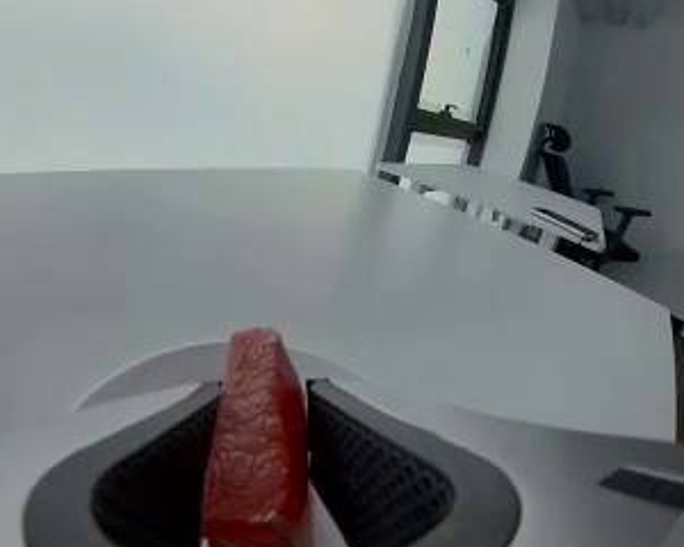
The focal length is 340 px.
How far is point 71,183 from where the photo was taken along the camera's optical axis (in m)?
0.341

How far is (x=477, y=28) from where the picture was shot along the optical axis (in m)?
1.500

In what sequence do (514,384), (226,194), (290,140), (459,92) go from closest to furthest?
(514,384) < (226,194) < (290,140) < (459,92)

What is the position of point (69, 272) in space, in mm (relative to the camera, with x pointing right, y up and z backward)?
(-203, -6, -211)

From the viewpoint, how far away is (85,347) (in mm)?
167

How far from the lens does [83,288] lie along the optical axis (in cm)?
20.5

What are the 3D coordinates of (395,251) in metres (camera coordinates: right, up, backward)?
(0.061, 0.024, -0.396)

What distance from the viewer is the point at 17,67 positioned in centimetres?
41.7

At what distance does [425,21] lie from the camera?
3.693ft

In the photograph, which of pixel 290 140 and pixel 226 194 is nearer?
pixel 226 194

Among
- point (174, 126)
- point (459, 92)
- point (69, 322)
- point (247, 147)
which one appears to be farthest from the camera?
point (459, 92)

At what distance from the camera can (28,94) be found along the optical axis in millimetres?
463

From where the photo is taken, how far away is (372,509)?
0.082m

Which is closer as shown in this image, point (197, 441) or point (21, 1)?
point (197, 441)

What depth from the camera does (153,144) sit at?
2.415 ft

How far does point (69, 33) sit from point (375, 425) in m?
0.855

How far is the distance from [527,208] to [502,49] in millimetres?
1463

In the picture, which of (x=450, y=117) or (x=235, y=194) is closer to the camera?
(x=235, y=194)

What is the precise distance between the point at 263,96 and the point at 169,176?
59.5 centimetres

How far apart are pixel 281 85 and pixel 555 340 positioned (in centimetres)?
95.4

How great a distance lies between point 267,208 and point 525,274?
0.335m

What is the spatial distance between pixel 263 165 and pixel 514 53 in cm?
166.4

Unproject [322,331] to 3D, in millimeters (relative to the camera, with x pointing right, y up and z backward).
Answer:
(-13, -42, -248)
